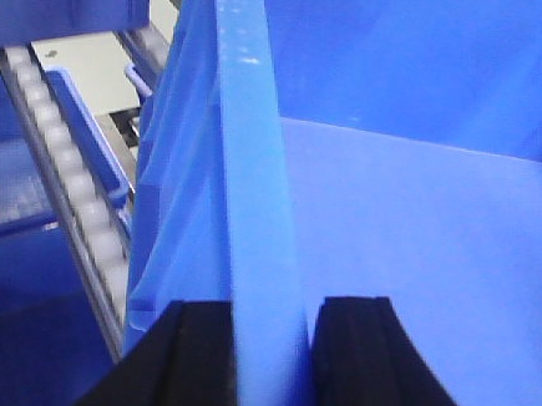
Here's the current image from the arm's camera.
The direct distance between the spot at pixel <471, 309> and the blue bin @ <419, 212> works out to 0.063 m.
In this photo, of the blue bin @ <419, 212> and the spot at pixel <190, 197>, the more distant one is the blue bin @ <419, 212>.
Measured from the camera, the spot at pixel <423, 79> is 0.372 m away.
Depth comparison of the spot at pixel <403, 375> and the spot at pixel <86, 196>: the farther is the spot at pixel <86, 196>.
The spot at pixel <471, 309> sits 0.354 m from the camera.
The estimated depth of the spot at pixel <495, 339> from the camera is 0.348 m.
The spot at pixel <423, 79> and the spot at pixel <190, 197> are 0.213 m apart.
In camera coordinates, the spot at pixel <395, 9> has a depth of 0.336 m.
